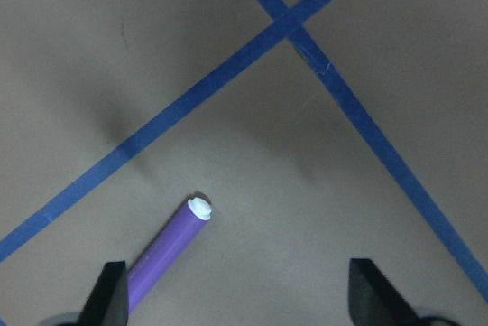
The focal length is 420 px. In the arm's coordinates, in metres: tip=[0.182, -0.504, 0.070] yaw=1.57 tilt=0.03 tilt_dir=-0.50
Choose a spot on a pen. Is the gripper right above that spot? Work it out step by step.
Pen: at (166, 245)
Going straight down, the gripper lands at: (228, 209)
Gap right in the image ≈ -0.034 m
Gap up in the image ≈ -0.016 m
Image right, in the arm's axes = (cos(yaw), sin(yaw)) = (cos(1.57), sin(1.57)) = (0.001, 1.000)
Image up, in the arm's axes = (-sin(yaw), cos(yaw)) = (-1.000, 0.001)
Move = gap right × image right + gap up × image up = -0.034 × (0.001, 1.000) + (-0.016) × (-1.000, 0.001) = (0.016, -0.034) m
New position = tip + move = (0.182, -0.504) + (0.016, -0.034) = (0.198, -0.538) m
Length of the move = √(0.016² + (-0.034)²) = 0.038 m
Lined up (within 0.02 m)? 0.038 ≥ 0.02, so no
